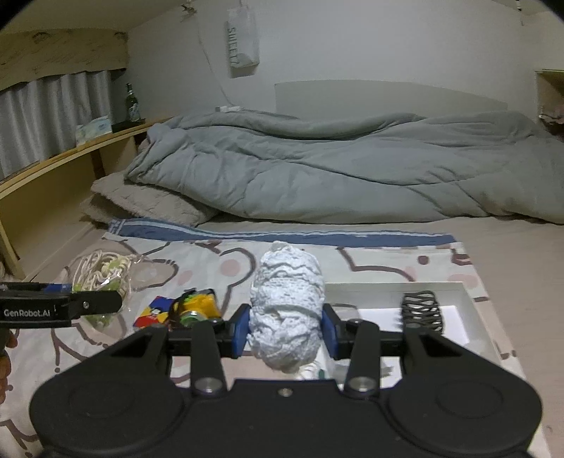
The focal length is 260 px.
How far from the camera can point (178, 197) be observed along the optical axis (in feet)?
2.40

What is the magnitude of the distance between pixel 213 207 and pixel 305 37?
866 mm

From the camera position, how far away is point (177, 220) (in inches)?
27.68

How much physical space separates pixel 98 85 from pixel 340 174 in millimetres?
1288

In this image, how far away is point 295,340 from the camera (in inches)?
4.47

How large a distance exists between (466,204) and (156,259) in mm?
839

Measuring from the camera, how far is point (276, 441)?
0.04 meters

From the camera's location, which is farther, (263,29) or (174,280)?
(263,29)

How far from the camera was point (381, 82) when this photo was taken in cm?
92.7

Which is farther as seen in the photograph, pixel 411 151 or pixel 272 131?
pixel 272 131

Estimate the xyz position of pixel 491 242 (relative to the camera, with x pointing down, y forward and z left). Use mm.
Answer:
(-7, 522, -520)

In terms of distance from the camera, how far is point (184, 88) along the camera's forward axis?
3.560ft

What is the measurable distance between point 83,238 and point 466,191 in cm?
121.6

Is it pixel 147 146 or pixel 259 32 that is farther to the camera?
pixel 259 32

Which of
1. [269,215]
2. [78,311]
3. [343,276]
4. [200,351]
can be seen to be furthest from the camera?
[269,215]

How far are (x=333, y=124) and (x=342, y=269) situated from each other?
2.112ft

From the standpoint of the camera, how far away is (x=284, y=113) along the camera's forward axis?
1088mm

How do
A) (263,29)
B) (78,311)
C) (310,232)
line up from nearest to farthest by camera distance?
(78,311), (310,232), (263,29)

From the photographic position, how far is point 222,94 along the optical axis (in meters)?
1.09

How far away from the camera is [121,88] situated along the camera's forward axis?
1.06 m

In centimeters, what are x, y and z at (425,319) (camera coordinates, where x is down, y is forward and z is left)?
(10.1, 31.1, -18.8)

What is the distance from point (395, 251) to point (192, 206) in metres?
0.58

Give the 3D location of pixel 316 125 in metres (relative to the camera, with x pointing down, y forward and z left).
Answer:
(-0.440, 0.891, -0.104)
